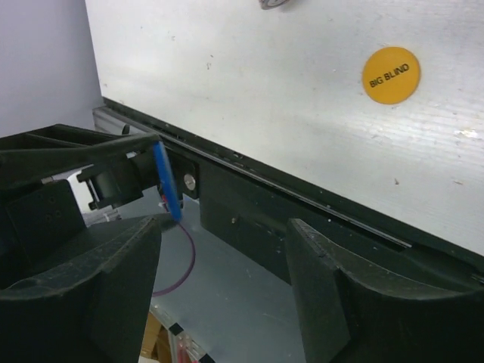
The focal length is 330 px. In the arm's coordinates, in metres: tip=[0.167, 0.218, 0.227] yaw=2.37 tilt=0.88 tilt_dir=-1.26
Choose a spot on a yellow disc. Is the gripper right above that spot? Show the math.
Yellow disc: pixel (392, 68)
Going straight down, the gripper lands at: (411, 118)
Offset right in the picture ≈ -0.024 m
Offset up in the picture ≈ 0.039 m
Picture right, in the arm's axes = (cos(yaw), sin(yaw)) = (cos(2.37), sin(2.37)) = (-0.717, 0.697)
Picture up, in the arm's axes = (-sin(yaw), cos(yaw)) = (-0.697, -0.717)
Move = offset right × picture right + offset up × picture up = -0.024 × (-0.717, 0.697) + 0.039 × (-0.697, -0.717) = (-0.010, -0.045) m
New position = tip + move = (0.167, 0.218) + (-0.010, -0.045) = (0.157, 0.173) m
Distance to move = √((-0.010)² + (-0.045)²) = 0.046 m
Lined up (within 0.02 m)? 0.046 ≥ 0.02, so no
